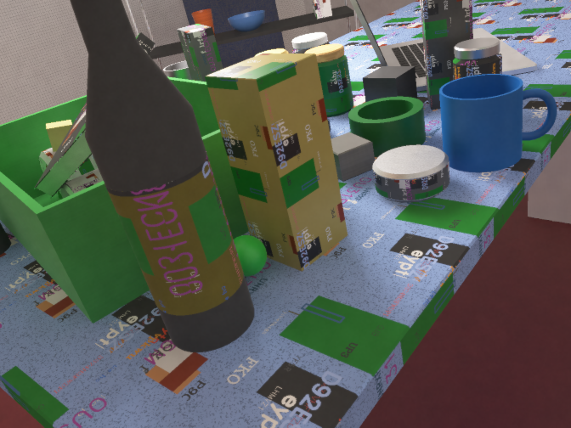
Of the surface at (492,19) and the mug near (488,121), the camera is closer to the mug near (488,121).
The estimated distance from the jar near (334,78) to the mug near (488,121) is 326mm.
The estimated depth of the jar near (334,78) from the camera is 819mm.
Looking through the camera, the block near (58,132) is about 695mm away.
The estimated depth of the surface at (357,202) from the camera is 581mm.
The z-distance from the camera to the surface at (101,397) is 399mm.
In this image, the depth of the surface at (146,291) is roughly 513mm.
